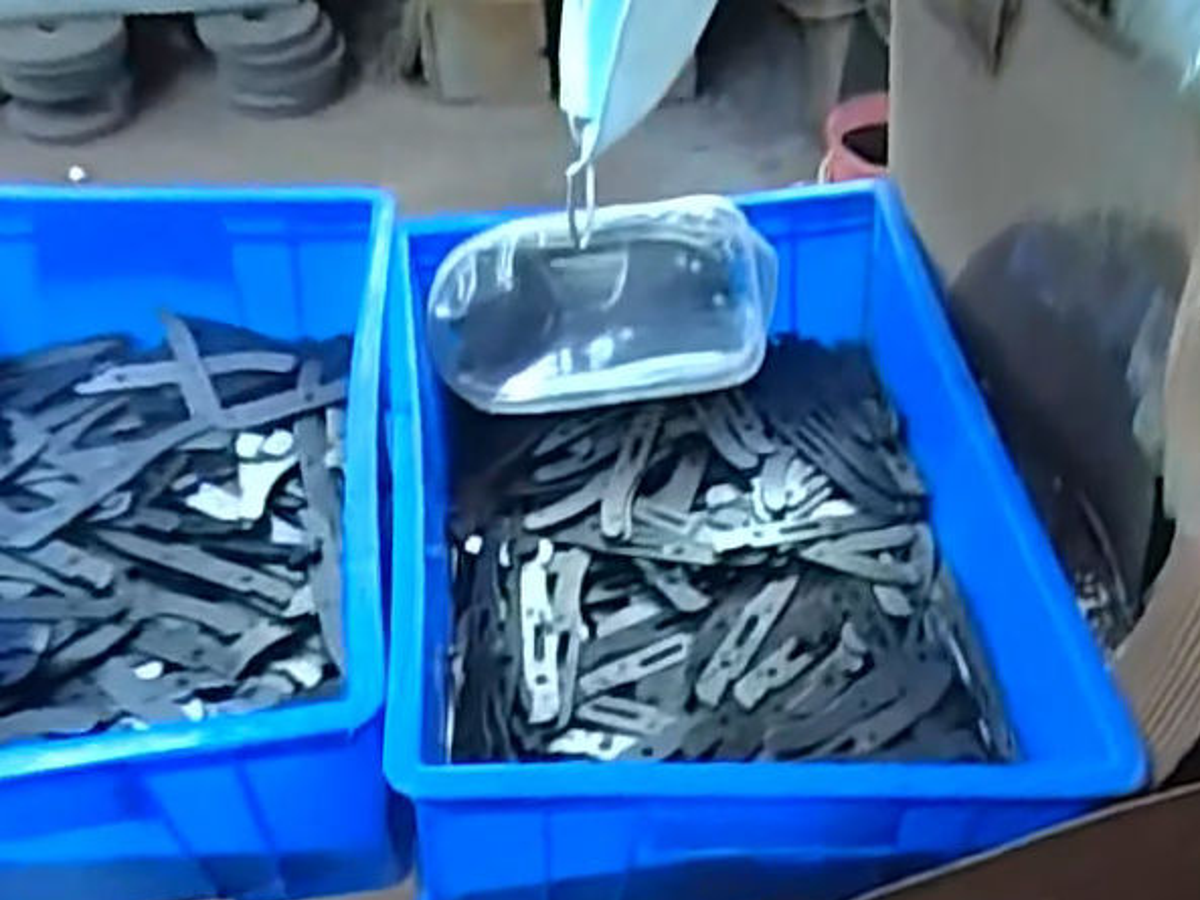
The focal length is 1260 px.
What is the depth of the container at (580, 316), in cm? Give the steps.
Edge pixels: (426, 327), (777, 284)
Real size: about 21.0 cm
Size in the image = sqrt((777 - 426)^2 + (327 - 284)^2) = 354 px
Depth = focal length * real size / size in the image = 1260 * 21.0 / 354 = 74.7 cm
